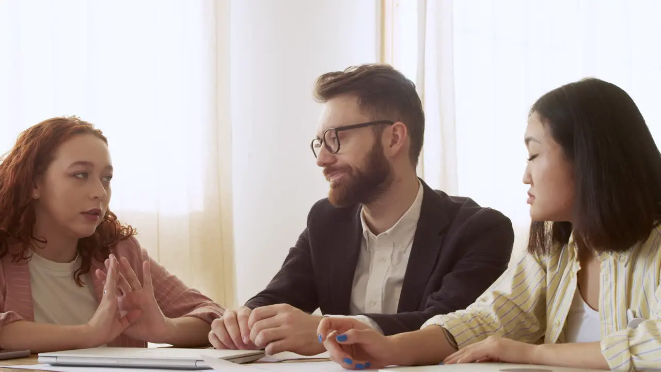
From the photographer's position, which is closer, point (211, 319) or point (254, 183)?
point (211, 319)

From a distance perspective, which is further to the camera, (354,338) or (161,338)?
(161,338)

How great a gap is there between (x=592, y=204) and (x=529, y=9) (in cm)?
220

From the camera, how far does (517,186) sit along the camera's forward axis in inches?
125

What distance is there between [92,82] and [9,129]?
0.39 metres

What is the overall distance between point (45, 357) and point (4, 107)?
75.5 inches

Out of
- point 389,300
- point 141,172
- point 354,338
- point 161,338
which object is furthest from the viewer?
point 141,172

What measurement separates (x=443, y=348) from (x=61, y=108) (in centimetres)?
221

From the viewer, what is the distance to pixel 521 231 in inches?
123

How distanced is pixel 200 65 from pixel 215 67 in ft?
0.22

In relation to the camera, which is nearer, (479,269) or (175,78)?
(479,269)

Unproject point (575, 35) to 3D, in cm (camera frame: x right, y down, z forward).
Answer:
(110, -68, 306)

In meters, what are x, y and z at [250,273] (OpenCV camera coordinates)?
(-0.40, 0.44, 3.42)

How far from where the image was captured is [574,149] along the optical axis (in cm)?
121

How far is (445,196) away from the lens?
6.26ft

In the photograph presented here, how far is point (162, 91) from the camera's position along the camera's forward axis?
10.1ft

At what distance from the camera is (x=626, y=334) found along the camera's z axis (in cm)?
101

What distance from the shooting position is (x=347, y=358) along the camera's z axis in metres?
1.03

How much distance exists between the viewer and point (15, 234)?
64.4 inches

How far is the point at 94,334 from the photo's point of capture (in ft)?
4.63

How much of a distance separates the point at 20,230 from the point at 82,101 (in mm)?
1370

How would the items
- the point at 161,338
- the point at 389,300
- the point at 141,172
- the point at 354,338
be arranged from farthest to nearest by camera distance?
the point at 141,172 > the point at 389,300 > the point at 161,338 > the point at 354,338

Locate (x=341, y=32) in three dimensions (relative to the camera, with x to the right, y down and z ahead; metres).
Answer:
(0.05, -0.80, 3.52)
